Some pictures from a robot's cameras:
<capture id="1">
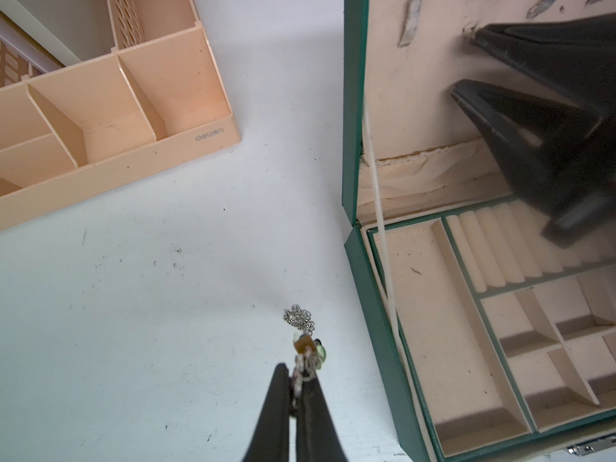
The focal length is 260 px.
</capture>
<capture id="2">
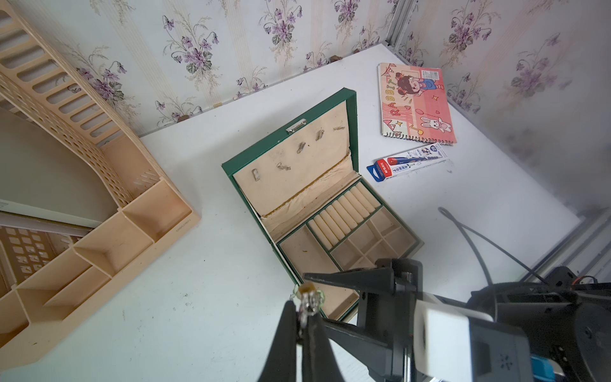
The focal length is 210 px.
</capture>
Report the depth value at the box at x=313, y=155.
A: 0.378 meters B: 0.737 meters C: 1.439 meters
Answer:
A
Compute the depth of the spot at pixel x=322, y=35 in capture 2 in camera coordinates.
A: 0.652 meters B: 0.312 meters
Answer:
A
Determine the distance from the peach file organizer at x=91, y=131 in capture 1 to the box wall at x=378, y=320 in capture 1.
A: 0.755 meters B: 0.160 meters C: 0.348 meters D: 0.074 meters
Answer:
C
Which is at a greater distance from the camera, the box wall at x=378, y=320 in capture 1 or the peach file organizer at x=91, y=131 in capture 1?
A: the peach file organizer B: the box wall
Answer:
A
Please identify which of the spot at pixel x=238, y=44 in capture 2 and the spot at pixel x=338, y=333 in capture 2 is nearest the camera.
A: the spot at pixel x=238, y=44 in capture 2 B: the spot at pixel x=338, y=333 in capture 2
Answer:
B
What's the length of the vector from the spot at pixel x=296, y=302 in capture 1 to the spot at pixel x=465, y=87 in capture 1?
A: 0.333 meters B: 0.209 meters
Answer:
B
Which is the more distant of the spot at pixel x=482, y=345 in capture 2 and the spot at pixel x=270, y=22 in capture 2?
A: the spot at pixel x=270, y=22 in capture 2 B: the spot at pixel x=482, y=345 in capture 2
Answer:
A
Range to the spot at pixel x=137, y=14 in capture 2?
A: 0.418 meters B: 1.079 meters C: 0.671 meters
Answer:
A
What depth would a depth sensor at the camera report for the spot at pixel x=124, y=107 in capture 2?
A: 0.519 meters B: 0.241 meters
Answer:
A
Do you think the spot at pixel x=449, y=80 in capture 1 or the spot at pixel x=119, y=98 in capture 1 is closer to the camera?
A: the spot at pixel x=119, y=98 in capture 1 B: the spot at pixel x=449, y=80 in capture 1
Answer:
B
